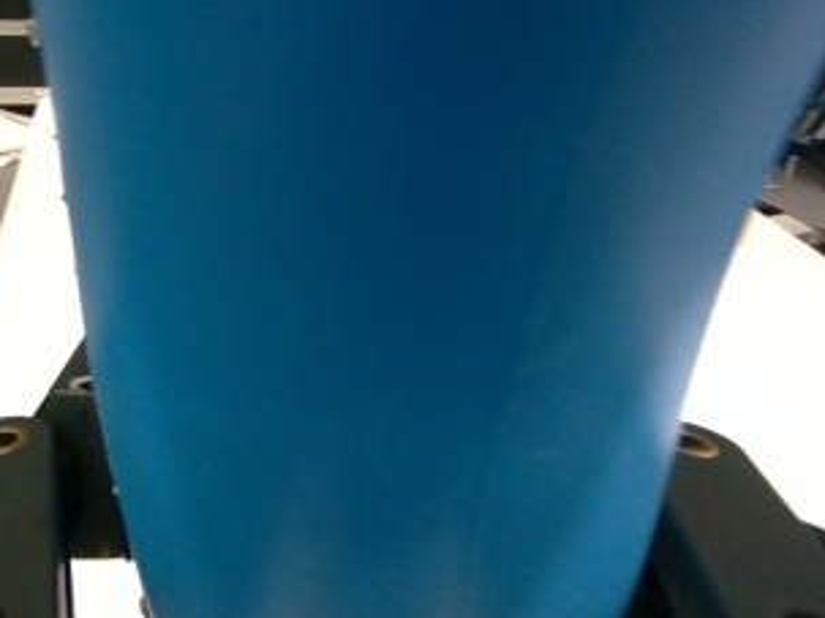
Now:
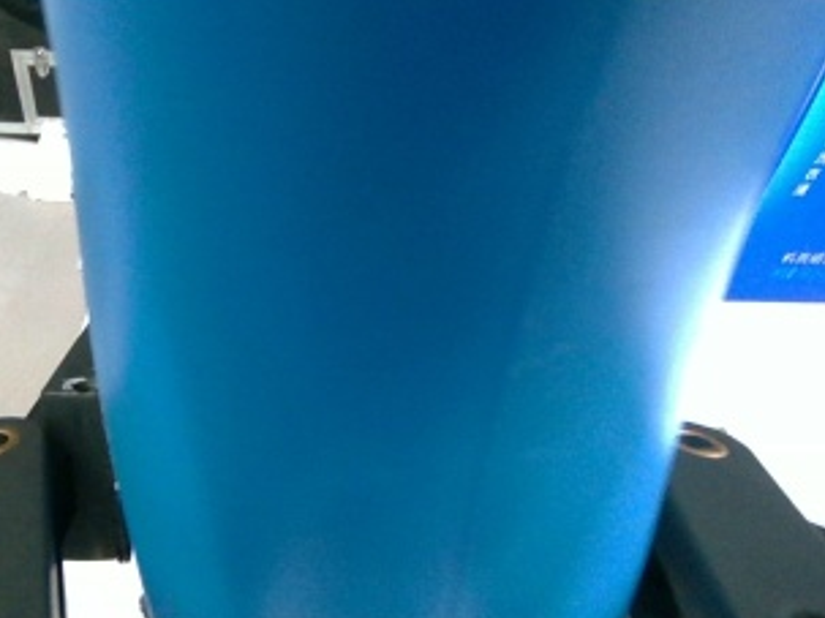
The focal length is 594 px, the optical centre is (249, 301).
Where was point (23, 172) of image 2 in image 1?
out of view
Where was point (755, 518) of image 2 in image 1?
on the gripper
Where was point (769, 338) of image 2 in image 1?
hidden
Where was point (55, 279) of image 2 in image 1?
out of view
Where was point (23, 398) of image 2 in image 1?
out of view
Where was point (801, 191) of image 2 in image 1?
hidden
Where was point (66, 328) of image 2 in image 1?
out of view
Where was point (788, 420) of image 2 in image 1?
hidden
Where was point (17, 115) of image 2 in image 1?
out of view
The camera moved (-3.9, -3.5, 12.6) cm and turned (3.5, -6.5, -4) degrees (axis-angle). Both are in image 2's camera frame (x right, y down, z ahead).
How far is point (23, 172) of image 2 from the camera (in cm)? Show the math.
In image 1: out of view, so can't triangulate
Depth by eye ≈ 175.3 cm
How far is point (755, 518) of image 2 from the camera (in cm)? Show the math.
In image 1: it moves with the camera, so can't triangulate
Depth by eye ≈ 6.4 cm
